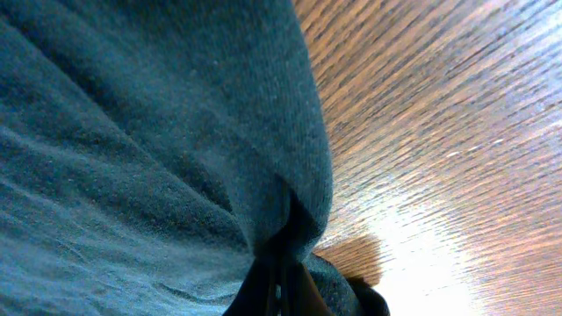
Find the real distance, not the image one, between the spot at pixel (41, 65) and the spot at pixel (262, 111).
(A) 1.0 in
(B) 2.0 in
B
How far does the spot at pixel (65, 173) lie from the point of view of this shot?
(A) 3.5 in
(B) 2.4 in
A
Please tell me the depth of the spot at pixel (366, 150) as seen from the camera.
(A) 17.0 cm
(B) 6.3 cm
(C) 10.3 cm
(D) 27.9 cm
B
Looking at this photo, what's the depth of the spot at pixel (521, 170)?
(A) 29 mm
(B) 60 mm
B
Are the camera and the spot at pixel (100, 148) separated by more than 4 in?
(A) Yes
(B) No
B
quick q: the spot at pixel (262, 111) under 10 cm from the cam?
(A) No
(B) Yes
B
